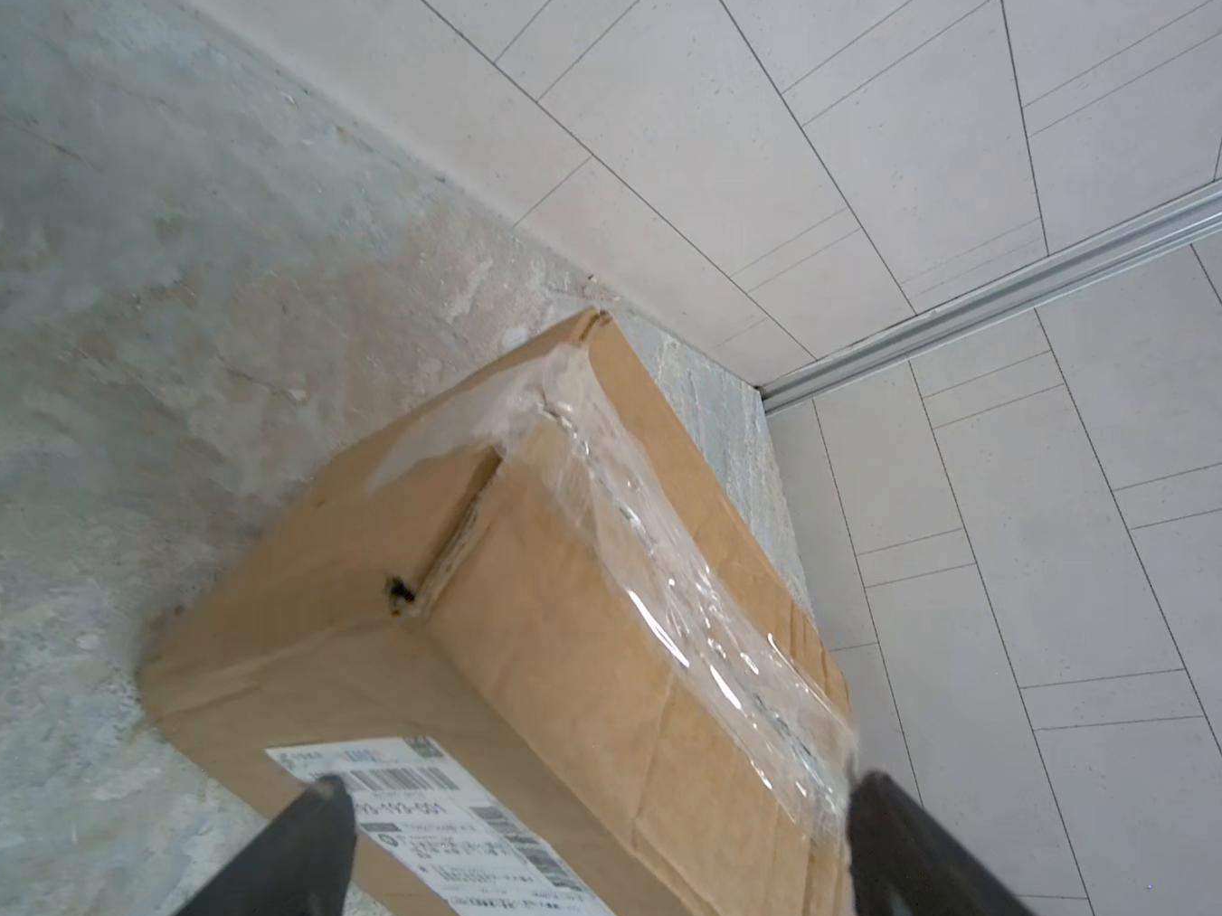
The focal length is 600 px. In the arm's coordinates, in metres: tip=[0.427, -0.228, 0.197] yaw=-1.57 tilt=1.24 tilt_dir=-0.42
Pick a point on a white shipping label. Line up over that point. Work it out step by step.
White shipping label: at (432, 816)
Going straight down, the gripper lands at: (151, 852)
Offset right in the picture ≈ 0.035 m
Offset up in the picture ≈ 0.006 m
Picture right, in the arm's axes = (cos(yaw), sin(yaw)) = (cos(-1.57), sin(-1.57)) = (0.001, -1.000)
Picture up, in the arm's axes = (-sin(yaw), cos(yaw)) = (1.000, 0.001)
Move = offset right × picture right + offset up × picture up = 0.035 × (0.001, -1.000) + 0.006 × (1.000, 0.001) = (0.006, -0.035) m
Goal = tip + move = (0.427, -0.228) + (0.006, -0.035) = (0.433, -0.263) m
Distance to move = √(0.006² + (-0.035)²) = 0.036 m
Lined up before the move (within 0.02 m)? 0.036 ≥ 0.02, so no
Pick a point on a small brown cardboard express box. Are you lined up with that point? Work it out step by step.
Small brown cardboard express box: at (421, 609)
Going straight down, the gripper lands at: (151, 852)
Offset right in the picture ≈ -0.017 m, ignoring height (the point only appears right of the landing spot because of the viewpoint)
Offset up in the picture ≈ 0.032 m
Picture right, in the arm's axes = (cos(yaw), sin(yaw)) = (cos(-1.57), sin(-1.57)) = (0.001, -1.000)
Picture up, in the arm's axes = (-sin(yaw), cos(yaw)) = (1.000, 0.001)
Move = offset right × picture right + offset up × picture up = -0.017 × (0.001, -1.000) + 0.032 × (1.000, 0.001) = (0.032, 0.017) m
Goal = tip + move = (0.427, -0.228) + (0.032, 0.017) = (0.459, -0.211) m
Distance to move = √(0.032² + 0.017²) = 0.036 m
Lined up (within 0.02 m)? 0.036 ≥ 0.02, so no
